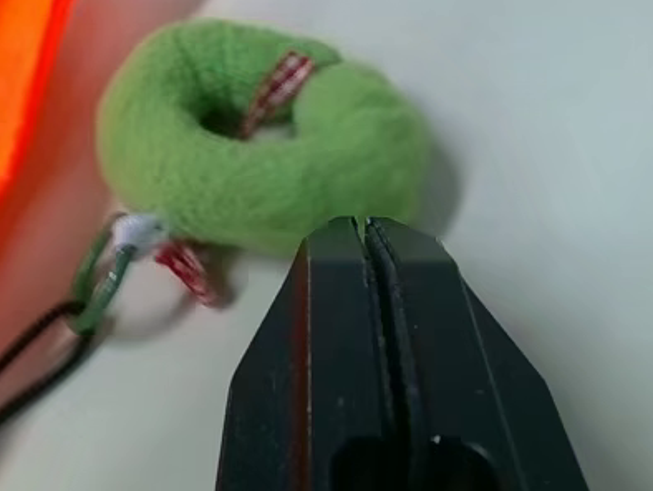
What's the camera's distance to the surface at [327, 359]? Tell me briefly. Estimated at 65 mm.
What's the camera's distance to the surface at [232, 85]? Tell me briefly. Estimated at 126 mm.
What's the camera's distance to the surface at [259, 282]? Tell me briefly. Estimated at 112 mm.
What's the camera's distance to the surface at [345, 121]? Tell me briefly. Estimated at 113 mm.
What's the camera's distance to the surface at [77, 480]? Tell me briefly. Estimated at 99 mm.
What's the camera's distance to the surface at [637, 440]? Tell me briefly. Estimated at 99 mm.
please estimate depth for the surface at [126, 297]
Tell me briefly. Maybe 117 mm.
